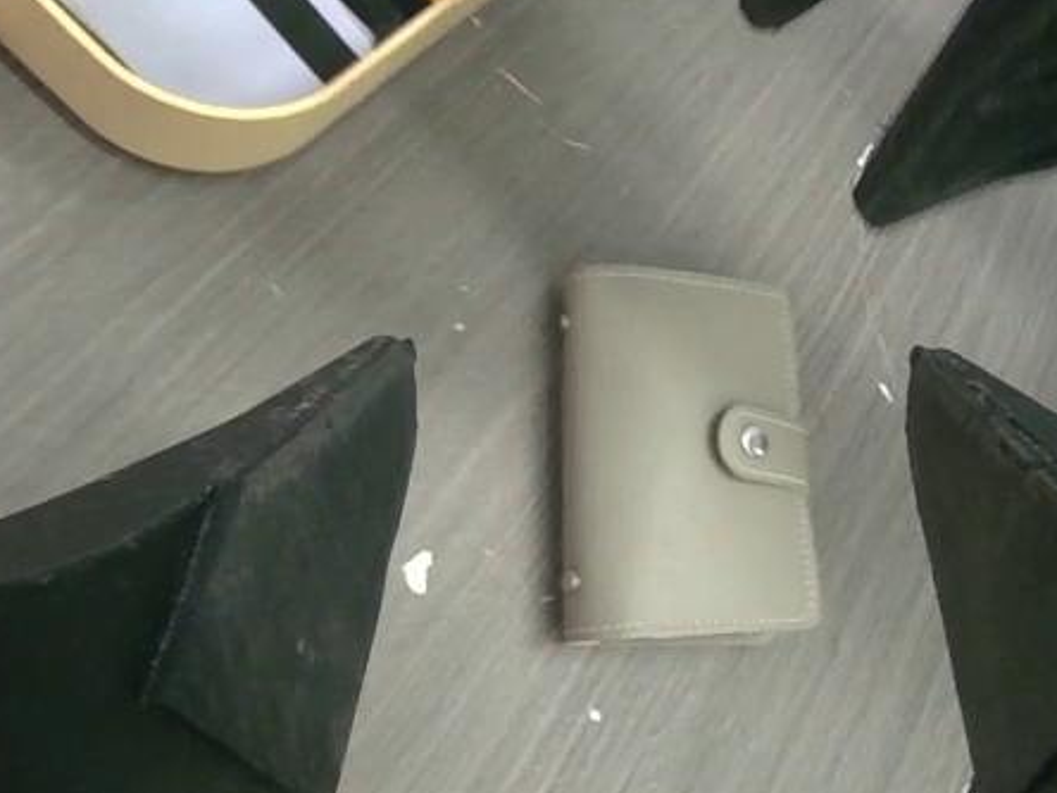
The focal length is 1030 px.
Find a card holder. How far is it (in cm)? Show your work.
Position in the image: (686, 434)
Endpoints: (690, 275), (690, 641)
Span in pixels = 641 - 275 = 366 px
Real span ≈ 10.4 cm
Depth = focal length · real span / span in pixels = 1030 · 10.4 / 366 = 29.3 cm
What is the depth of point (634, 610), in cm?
26.7
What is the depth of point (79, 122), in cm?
25.6
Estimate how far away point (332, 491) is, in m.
0.110
